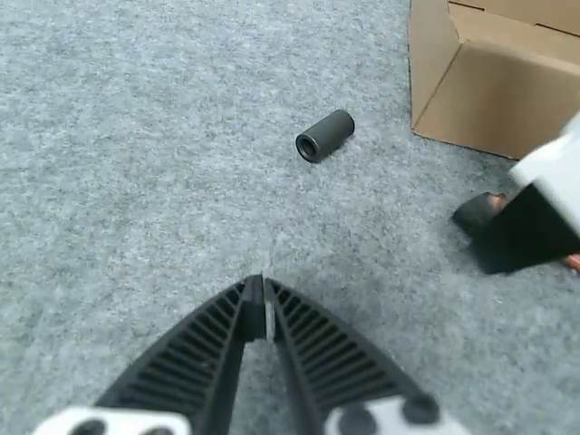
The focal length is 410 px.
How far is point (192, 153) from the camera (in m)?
0.186
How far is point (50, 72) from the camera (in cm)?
19.2
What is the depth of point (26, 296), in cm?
14.6
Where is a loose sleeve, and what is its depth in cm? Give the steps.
Location: (325, 135)
Endpoints: (300, 154), (352, 119)
Apparent span = √((352 − 300)² + (154 − 119)²) = 63 px
True span ≈ 3.2 cm
Depth = focal length × true span ÷ apparent span = 410 × 3.2 ÷ 63 = 20.8 cm
